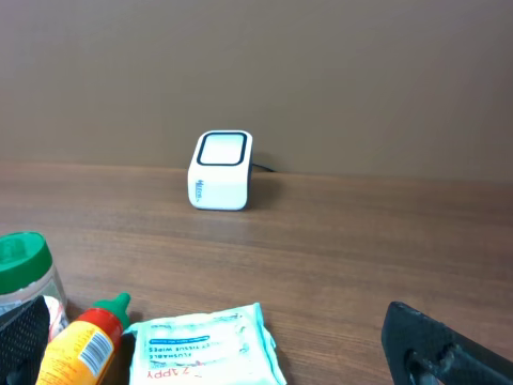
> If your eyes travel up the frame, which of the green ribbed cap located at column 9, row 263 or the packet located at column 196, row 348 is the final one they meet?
The green ribbed cap.
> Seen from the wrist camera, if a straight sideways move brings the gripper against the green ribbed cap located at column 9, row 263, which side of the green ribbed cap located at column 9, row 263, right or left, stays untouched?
Left.
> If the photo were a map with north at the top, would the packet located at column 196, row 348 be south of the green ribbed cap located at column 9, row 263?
Yes.
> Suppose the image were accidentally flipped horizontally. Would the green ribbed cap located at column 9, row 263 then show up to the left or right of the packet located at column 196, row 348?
Right.
